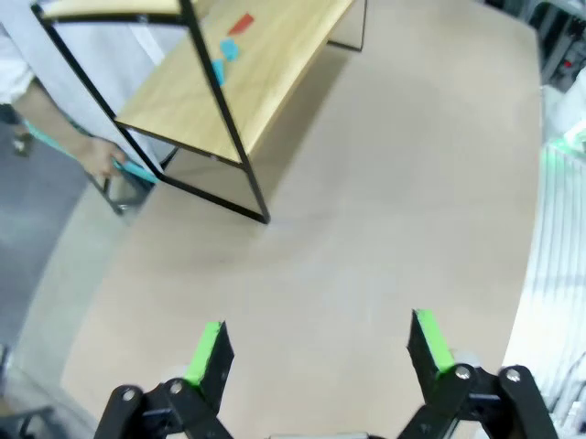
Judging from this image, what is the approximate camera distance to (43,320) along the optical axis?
135.8 centimetres

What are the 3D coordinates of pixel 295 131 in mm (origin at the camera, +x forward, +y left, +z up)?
(528, 2, 154)

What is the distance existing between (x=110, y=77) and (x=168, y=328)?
1.489ft

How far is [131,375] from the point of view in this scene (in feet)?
1.318

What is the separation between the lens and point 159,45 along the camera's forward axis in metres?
0.554

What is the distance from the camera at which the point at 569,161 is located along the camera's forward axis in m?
0.627

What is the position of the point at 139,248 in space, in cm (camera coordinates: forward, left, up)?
(47.3, 24.2, -3.5)

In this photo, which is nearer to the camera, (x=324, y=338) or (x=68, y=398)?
(x=324, y=338)

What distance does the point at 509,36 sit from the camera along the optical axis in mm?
606

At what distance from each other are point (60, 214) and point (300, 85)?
1.664m

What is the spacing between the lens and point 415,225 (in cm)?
45.5

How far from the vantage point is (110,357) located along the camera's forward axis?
1.353 feet

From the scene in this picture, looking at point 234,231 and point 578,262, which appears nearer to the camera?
point 234,231

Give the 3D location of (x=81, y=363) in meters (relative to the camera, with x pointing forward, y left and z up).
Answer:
(0.410, 0.336, -0.215)

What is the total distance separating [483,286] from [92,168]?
30.68 inches

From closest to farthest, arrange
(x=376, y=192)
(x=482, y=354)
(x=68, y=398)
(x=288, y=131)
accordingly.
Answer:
(x=482, y=354) → (x=376, y=192) → (x=288, y=131) → (x=68, y=398)

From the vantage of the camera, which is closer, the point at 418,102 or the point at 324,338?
the point at 324,338

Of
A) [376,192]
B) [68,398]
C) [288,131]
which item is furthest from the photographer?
[68,398]

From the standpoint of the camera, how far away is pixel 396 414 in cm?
36.4

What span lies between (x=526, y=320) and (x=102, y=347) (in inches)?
29.21

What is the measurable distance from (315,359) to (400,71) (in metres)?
0.520

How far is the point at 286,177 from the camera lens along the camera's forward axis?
49.7 cm

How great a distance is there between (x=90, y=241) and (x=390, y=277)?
1.569m
